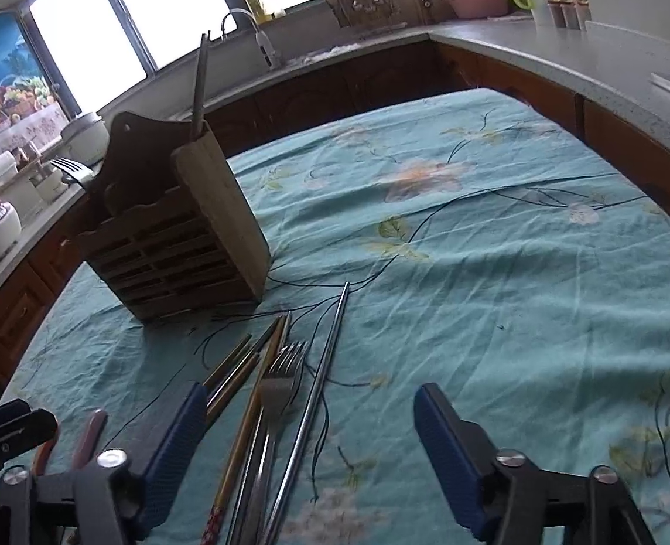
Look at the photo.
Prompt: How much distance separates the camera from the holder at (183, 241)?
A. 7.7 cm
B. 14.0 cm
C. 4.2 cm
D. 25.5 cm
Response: D

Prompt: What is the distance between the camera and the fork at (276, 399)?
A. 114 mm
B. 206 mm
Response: B

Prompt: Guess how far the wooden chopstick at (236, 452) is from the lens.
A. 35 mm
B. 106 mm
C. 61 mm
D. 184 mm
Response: D

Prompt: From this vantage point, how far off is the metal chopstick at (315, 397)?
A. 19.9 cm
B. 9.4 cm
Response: A

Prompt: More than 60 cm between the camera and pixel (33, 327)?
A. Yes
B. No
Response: A

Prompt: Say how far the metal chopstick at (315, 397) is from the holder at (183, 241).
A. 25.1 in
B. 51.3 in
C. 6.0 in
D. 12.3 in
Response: C

